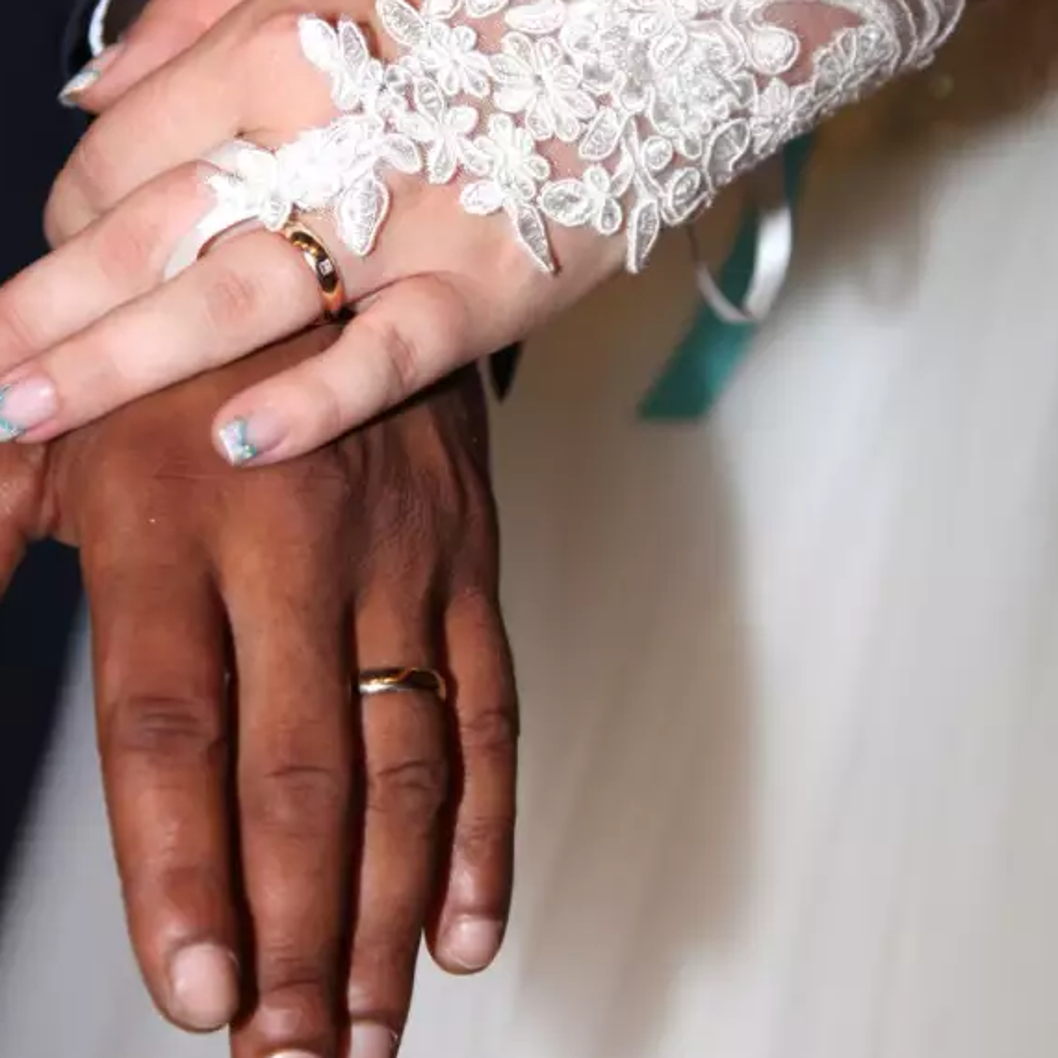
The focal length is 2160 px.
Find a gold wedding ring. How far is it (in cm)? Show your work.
Position in the image: (318, 268)
Opposite edges: (292, 219), (340, 314)
Apparent size = sqrt((340 - 292)**2 + (314 - 219)**2) = 106 px
True size ~ 1.9 cm
Distance = focal length * true size / apparent size = 2160 * 1.9 / 106 = 38.7 cm
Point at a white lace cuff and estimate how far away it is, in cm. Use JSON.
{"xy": [617, 30], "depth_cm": 39.9}
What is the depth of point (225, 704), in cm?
35.7
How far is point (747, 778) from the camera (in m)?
0.455
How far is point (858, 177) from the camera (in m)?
0.529
